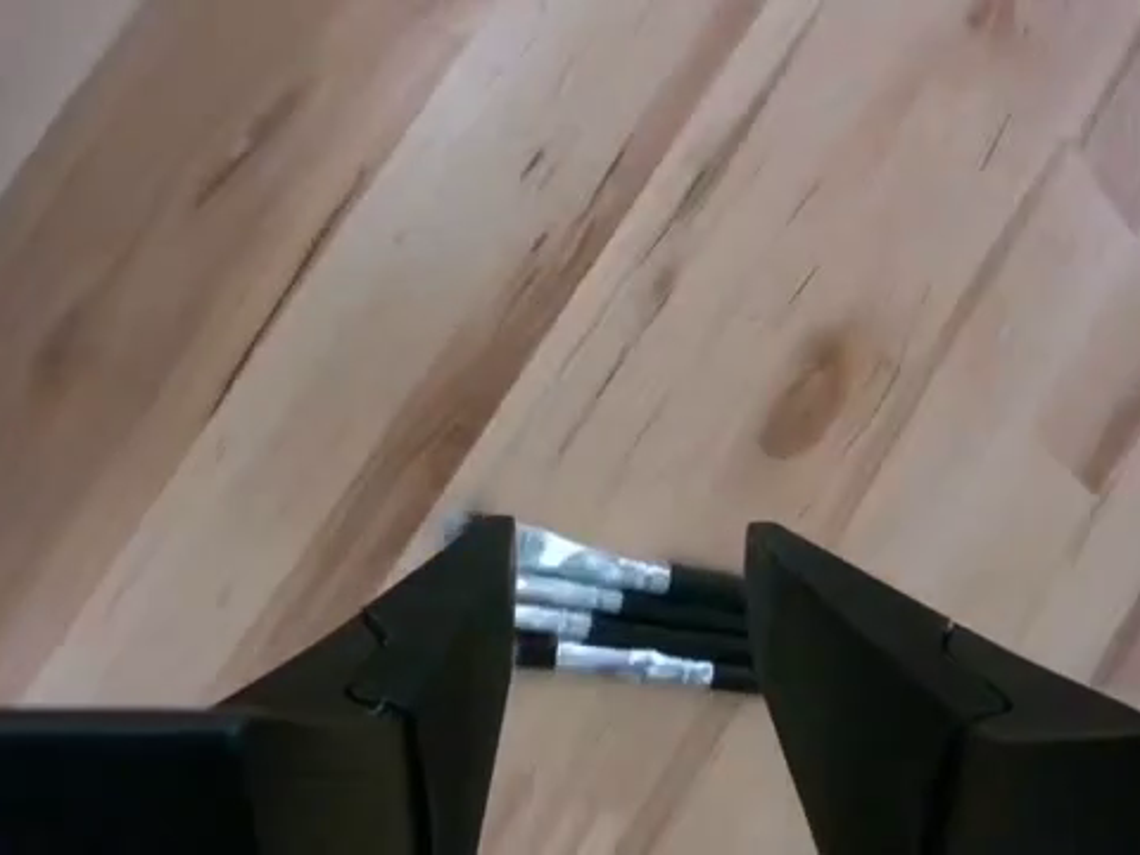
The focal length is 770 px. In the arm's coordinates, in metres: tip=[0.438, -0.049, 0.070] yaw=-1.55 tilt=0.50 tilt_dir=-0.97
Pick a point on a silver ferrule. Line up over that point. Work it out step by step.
Silver ferrule: at (644, 666)
Where the gripper would land: (504, 508)
Error right in the image ≈ 0.033 m
Error up in the image ≈ -0.039 m
Image right, in the arm's axes = (cos(yaw), sin(yaw)) = (cos(-1.55), sin(-1.55)) = (0.021, -1.000)
Image up, in the arm's axes = (-sin(yaw), cos(yaw)) = (1.000, 0.021)
Move = error right × image right + error up × image up = 0.033 × (0.021, -1.000) + (-0.039) × (1.000, 0.021) = (-0.038, -0.034) m
Goal = tip + move = (0.438, -0.049) + (-0.038, -0.034) = (0.400, -0.083) m
Distance to move = √((-0.038)² + (-0.034)²) = 0.051 m
Lined up to begin with (within 0.02 m)? 0.051 ≥ 0.02, so no
